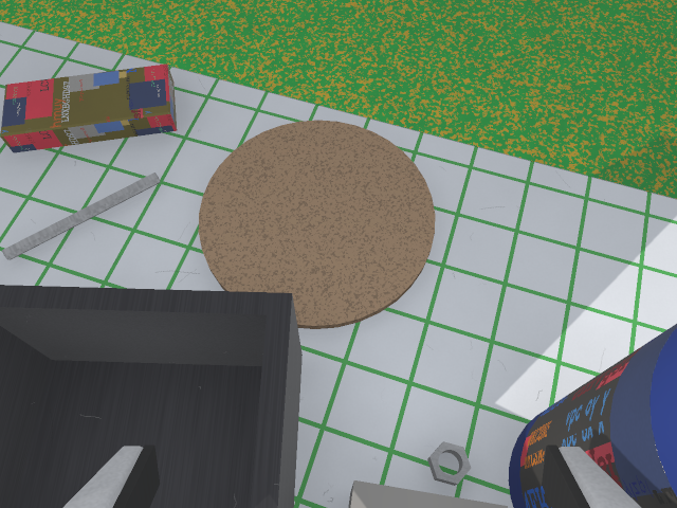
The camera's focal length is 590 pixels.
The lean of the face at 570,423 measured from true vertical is 0°.
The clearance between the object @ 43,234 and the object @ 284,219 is 22 millimetres.
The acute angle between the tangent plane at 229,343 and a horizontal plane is 90°.
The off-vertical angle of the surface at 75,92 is 90°.
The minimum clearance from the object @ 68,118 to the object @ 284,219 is 32 millimetres.
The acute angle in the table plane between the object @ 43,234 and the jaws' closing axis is 34°.
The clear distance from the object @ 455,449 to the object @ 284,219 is 56 millimetres.
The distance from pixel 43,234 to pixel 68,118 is 57 millimetres.
